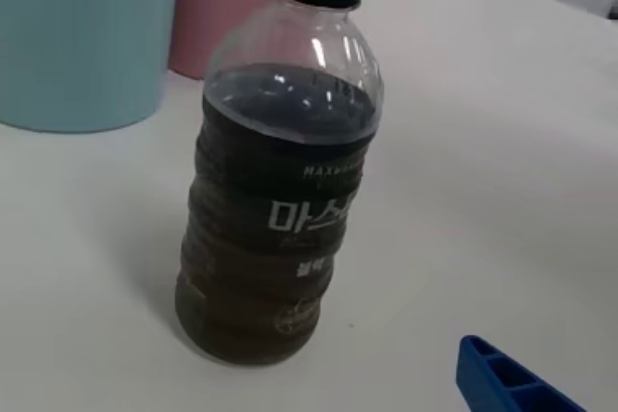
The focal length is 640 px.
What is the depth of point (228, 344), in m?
0.283
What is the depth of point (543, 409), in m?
0.128
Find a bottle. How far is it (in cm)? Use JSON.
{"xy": [290, 116], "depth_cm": 22.3}
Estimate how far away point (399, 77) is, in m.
0.601
